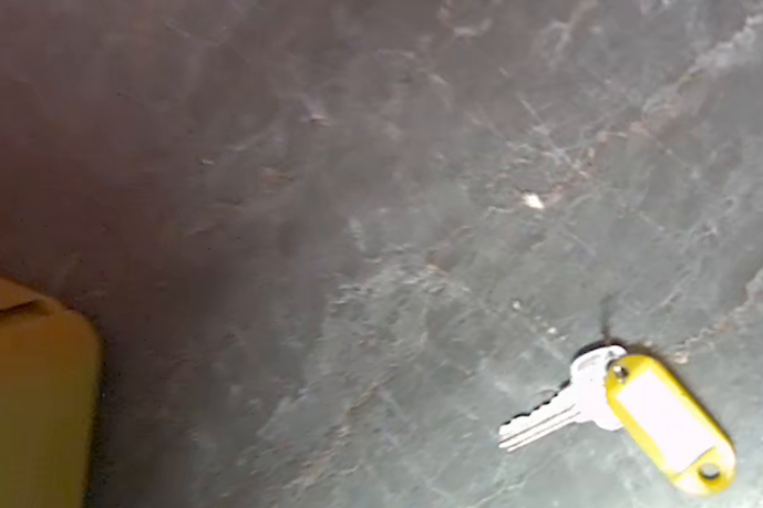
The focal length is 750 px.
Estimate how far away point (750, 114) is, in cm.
21.6
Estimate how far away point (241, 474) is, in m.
0.291
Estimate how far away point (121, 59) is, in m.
0.278
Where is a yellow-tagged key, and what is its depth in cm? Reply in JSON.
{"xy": [660, 414], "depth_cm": 23.4}
